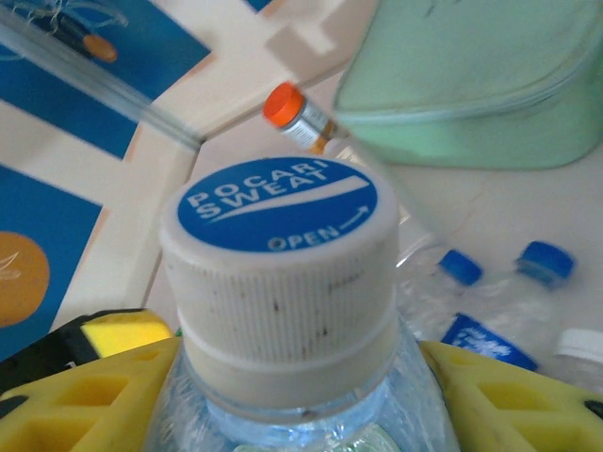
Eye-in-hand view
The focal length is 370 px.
5 inches — is the point at (456, 255) closer than that to the camera? (yes/no) Answer: no
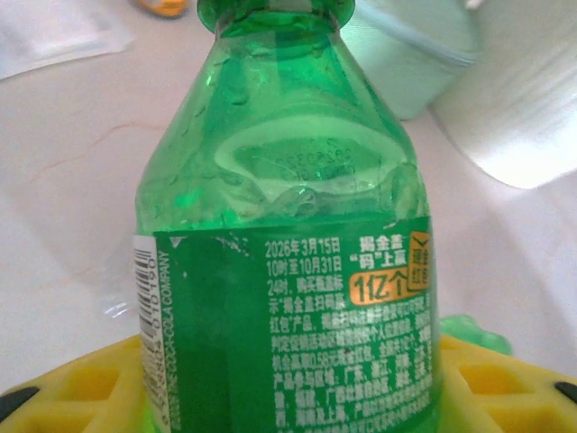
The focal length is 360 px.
1.9 inches — is the point at (132, 410) closer than that to the camera? (yes/no) Answer: no
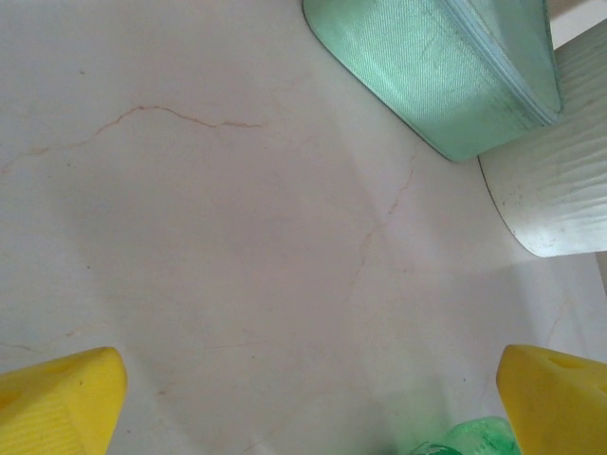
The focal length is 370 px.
5 inches — is the point at (172, 102) closer than that to the camera? (yes/no) Answer: no
